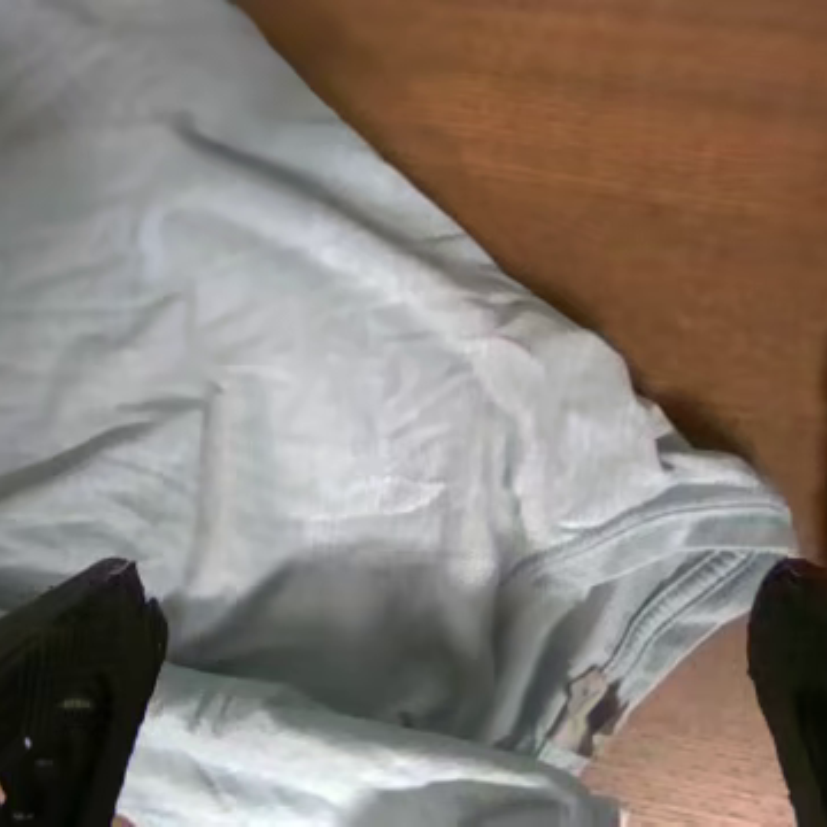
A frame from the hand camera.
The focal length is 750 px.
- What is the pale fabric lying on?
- A brown wooden surface
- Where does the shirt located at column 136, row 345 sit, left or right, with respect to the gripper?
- Left
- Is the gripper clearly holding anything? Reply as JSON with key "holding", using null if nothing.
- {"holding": null}
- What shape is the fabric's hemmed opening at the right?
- It is a curved, rounded band.
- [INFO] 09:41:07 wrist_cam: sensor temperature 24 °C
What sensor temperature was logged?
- The logged sensor temperature was 24 °C.
